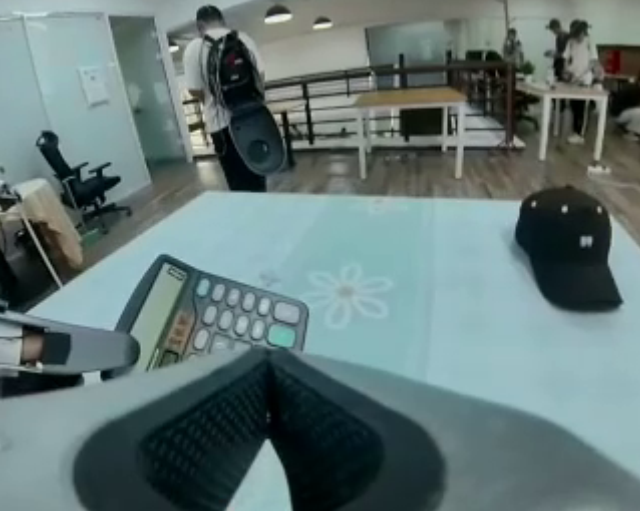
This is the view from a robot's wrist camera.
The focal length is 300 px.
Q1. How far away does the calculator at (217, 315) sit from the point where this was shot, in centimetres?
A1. 24.2 centimetres.

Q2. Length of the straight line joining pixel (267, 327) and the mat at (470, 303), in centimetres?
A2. 35.3 centimetres.

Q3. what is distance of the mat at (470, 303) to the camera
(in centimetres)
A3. 46.9 centimetres.

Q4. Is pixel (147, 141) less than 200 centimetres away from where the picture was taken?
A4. No.

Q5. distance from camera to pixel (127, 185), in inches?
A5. 132.8 inches.

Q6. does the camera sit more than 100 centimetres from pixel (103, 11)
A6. Yes.

